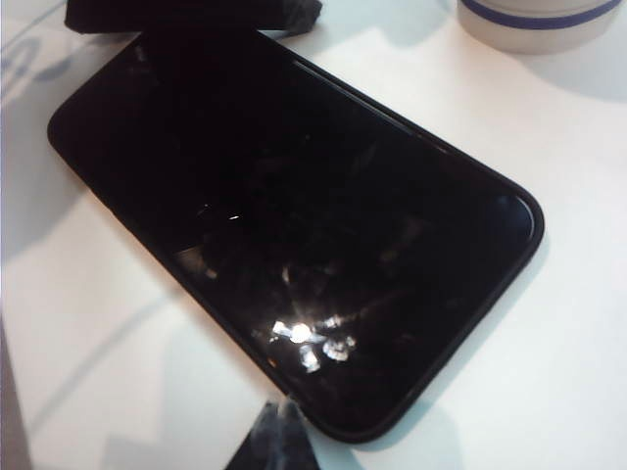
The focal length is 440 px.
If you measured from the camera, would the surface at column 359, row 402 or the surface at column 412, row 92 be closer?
the surface at column 359, row 402
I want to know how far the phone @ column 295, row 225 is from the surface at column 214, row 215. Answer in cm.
around 2.7 cm
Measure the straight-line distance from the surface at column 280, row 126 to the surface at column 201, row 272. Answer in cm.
around 5.4 cm
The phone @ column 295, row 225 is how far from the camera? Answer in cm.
around 13.2 cm
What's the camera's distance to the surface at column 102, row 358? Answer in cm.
around 13.8 cm
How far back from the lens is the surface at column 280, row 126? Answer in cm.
around 14.8 cm
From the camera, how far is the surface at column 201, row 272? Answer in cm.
around 13.3 cm
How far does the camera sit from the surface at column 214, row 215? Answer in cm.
around 14.0 cm
